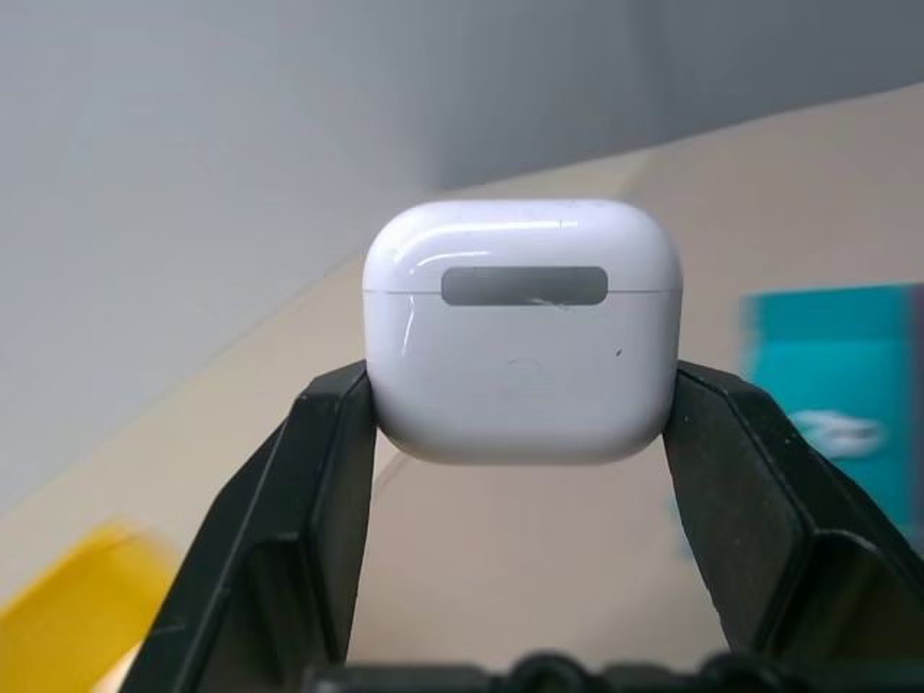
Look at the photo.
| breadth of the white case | 47 mm. |
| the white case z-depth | 83 mm. |
